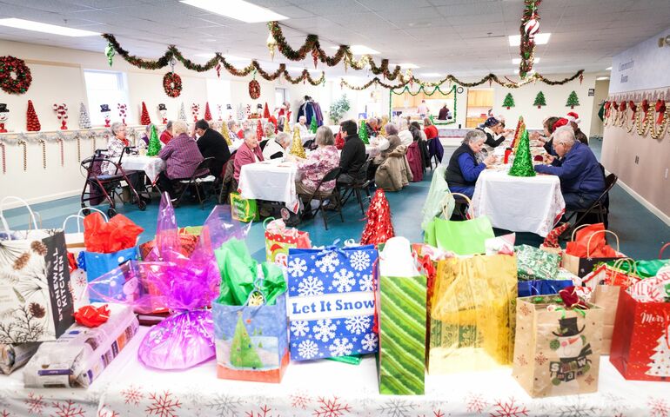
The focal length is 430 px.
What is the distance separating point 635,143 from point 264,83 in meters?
11.3

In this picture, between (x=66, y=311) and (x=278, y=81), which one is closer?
(x=66, y=311)

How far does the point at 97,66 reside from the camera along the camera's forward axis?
8.72 metres

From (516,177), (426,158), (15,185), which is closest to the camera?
(516,177)

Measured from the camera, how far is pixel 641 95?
7.11 m

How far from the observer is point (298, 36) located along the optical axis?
7203mm

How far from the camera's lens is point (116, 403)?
1276mm

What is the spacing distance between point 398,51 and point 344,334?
30.7 feet

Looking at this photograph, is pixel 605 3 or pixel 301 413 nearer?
pixel 301 413

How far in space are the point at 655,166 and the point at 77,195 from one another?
381 inches

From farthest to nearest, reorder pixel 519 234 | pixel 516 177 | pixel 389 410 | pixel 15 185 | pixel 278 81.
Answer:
1. pixel 278 81
2. pixel 15 185
3. pixel 519 234
4. pixel 516 177
5. pixel 389 410

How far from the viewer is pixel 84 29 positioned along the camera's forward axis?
20.3 ft

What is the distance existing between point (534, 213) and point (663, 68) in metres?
3.98

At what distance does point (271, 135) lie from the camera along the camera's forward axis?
943cm

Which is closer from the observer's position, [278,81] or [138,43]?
[138,43]

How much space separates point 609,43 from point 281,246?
8817 mm

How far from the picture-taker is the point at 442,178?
10.9 ft

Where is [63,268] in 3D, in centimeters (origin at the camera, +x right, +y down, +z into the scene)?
(-88, 19, 138)

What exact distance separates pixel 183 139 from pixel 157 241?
16.3ft

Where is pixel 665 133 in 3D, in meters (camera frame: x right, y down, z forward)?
(4.47, -1.02, 5.80)

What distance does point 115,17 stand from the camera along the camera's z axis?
5414 mm

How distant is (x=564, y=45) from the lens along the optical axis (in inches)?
341

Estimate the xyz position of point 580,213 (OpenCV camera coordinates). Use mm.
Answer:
(2785, 54, 4855)
